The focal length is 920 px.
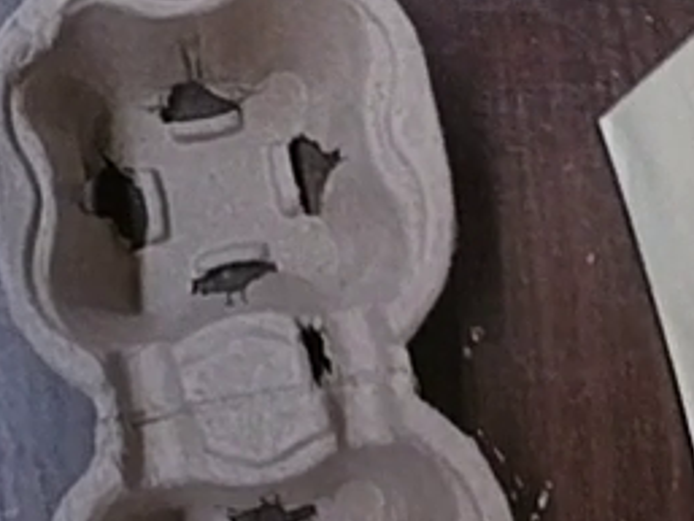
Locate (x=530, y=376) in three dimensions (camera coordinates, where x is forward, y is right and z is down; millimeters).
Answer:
(245, 50, 31)

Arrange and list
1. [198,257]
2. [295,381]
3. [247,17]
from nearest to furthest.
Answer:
[295,381]
[247,17]
[198,257]

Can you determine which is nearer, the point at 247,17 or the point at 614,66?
the point at 247,17

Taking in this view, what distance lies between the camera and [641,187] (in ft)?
0.79

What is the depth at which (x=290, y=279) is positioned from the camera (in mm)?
239

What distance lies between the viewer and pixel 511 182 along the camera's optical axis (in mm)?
253

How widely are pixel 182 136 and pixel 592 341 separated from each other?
4.91 inches

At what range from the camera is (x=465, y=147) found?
0.25 metres

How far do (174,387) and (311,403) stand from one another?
0.03 meters

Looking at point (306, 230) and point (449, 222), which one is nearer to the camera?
point (449, 222)

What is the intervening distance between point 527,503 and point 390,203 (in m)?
0.09

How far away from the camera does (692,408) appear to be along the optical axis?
242 millimetres

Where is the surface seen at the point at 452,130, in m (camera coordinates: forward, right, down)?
(0.254, 0.029, -0.036)

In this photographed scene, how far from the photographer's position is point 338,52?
0.739 feet

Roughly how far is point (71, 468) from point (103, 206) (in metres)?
0.07

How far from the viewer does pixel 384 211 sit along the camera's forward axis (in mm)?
213

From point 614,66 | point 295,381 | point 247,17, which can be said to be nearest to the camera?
point 295,381

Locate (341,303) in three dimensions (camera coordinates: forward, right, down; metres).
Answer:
(0.219, -0.001, 0.010)

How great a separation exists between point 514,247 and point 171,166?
0.313ft

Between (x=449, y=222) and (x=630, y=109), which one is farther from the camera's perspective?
(x=630, y=109)

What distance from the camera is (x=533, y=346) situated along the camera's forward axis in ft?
0.81

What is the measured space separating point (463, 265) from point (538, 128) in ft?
0.15

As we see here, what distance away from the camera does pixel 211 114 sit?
245 millimetres
